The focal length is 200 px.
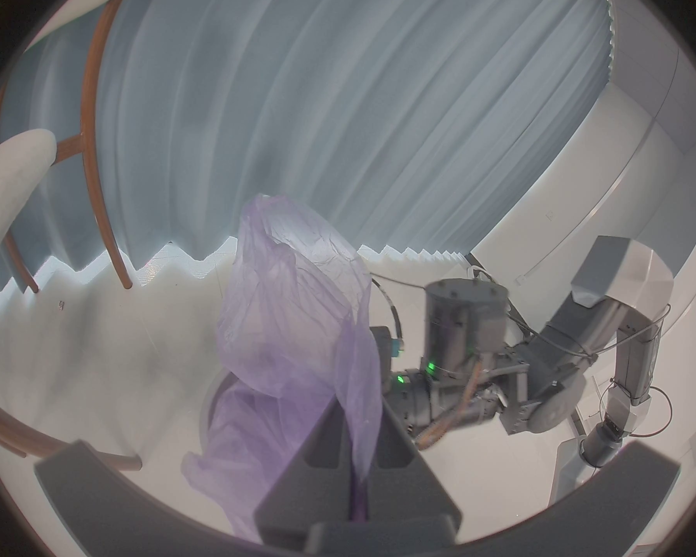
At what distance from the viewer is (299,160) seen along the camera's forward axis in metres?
0.482

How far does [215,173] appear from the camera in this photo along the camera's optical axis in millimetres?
394

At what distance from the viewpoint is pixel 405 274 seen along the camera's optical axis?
3.645 ft

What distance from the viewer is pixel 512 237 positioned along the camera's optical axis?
1.558m

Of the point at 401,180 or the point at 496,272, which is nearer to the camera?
the point at 401,180

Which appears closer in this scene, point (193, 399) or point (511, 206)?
point (193, 399)

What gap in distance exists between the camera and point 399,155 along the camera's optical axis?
1.914ft

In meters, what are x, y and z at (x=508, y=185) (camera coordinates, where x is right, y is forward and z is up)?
(1.082, 1.059, 0.643)

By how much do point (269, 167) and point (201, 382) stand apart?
538mm

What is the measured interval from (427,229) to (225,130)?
1018mm

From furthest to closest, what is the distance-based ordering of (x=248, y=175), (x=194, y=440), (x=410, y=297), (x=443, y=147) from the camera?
(x=410, y=297) → (x=443, y=147) → (x=248, y=175) → (x=194, y=440)

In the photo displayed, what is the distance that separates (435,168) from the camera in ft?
2.286

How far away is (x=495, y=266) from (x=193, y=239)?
230.5 centimetres

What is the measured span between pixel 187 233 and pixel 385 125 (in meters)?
0.629

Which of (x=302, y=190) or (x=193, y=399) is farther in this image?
(x=302, y=190)

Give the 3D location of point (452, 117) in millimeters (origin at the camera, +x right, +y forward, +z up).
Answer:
(342, 512, 540)

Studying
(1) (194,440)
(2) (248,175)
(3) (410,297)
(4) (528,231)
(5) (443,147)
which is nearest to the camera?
(1) (194,440)

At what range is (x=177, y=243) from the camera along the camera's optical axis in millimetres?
472

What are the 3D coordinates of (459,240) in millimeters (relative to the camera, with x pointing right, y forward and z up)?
(894, 1468, 314)

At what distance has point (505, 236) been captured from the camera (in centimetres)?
160.1

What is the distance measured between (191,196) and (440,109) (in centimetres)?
74.4

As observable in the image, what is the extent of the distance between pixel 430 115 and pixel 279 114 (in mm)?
447

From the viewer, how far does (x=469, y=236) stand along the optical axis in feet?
5.013
